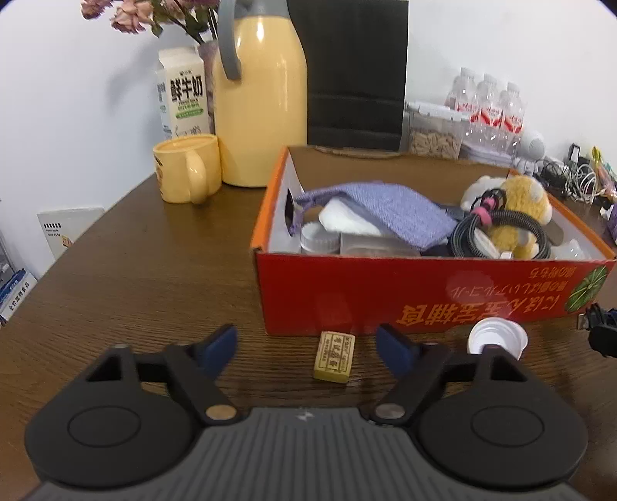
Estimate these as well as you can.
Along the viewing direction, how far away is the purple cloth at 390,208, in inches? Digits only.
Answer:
8.5
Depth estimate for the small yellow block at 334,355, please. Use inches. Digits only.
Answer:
6.5
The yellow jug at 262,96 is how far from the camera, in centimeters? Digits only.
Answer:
32.9
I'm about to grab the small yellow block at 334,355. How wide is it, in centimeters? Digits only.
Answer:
2.2
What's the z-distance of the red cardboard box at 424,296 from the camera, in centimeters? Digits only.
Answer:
16.3
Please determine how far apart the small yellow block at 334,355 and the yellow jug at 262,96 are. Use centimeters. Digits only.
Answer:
32.2
